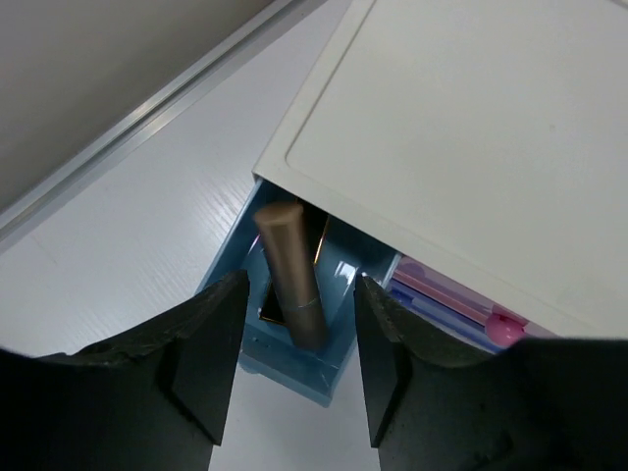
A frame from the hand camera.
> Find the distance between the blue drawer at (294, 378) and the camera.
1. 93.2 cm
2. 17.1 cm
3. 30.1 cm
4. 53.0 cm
2. 17.1 cm
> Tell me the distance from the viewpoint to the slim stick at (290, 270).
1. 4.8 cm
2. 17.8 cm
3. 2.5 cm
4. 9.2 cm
2. 17.8 cm
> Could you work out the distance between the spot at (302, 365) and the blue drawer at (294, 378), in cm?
1.9 cm.
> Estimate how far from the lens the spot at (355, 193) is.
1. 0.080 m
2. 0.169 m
2. 0.169 m
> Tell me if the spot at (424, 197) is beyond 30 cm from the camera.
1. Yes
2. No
2. No
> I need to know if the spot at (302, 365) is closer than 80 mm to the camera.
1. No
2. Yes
1. No
